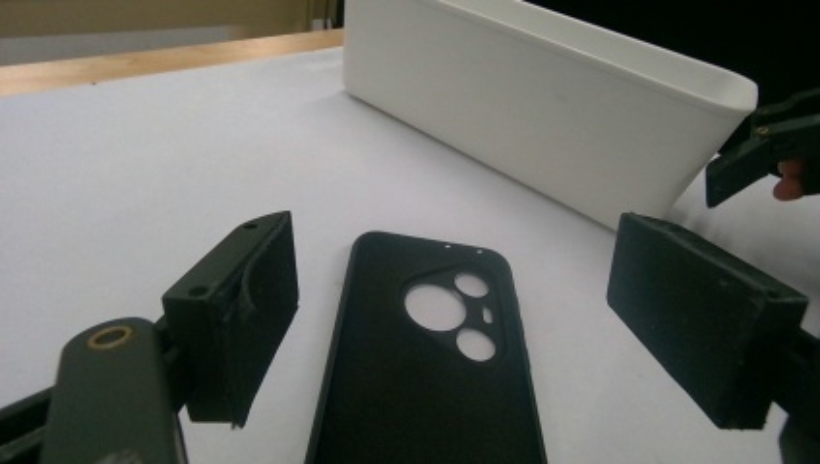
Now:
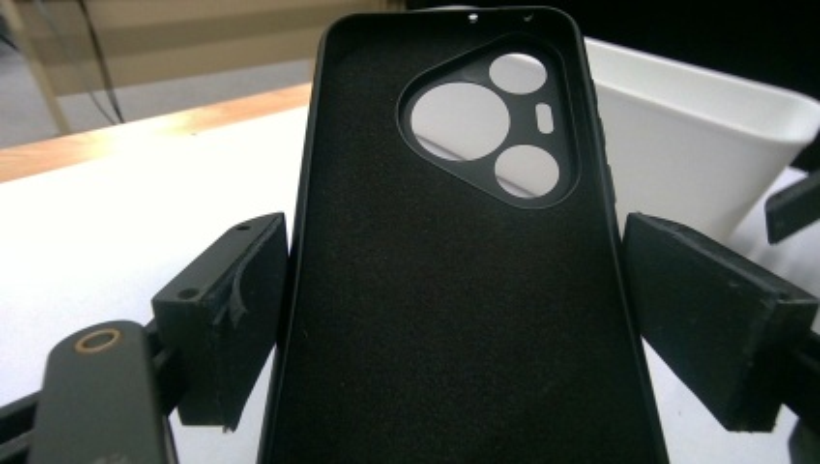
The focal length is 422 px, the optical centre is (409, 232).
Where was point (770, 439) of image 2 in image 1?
hidden
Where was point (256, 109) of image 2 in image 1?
[172, 63]
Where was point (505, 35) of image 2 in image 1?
moved
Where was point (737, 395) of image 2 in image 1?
on the gripper
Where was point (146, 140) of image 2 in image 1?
[25, 87]
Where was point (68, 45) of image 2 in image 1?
out of view
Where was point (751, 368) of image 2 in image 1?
on the gripper
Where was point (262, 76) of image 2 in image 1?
[175, 39]
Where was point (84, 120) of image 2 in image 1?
out of view
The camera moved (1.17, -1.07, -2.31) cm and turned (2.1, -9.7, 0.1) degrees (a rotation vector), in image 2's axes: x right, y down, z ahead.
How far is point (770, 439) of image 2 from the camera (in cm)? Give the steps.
Same point in image 1: hidden, so can't triangulate
Depth ≈ 18.2 cm
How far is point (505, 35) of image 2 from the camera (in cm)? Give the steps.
Same point in image 1: it moved, so can't triangulate
Depth ≈ 12.1 cm
